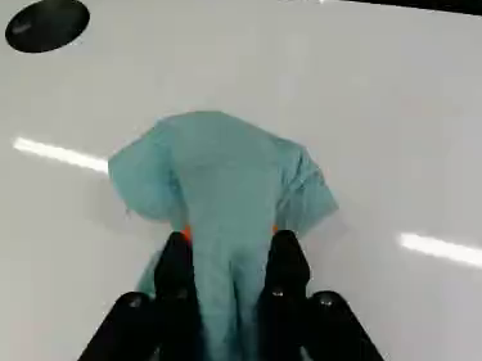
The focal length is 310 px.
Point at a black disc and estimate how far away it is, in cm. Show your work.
Position in the image: (48, 25)
Edge pixels: (5, 39), (89, 11)
Apparent size = sqrt((89 - 5)^2 + (39 - 11)^2) = 89 px
Real size ≈ 8.9 cm
Depth = focal length * real size / apparent size = 310 * 8.9 / 89 = 31.0 cm
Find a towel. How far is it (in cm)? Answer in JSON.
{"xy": [229, 171], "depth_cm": 15.4}
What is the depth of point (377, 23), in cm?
29.8
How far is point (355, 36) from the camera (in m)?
0.29
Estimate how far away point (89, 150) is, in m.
0.24
